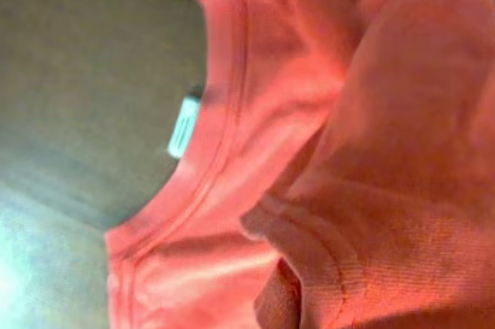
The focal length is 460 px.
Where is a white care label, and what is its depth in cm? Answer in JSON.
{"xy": [187, 119], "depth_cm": 26.3}
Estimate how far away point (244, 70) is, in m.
0.251
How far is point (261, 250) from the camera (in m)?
0.277
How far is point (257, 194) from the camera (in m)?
0.269
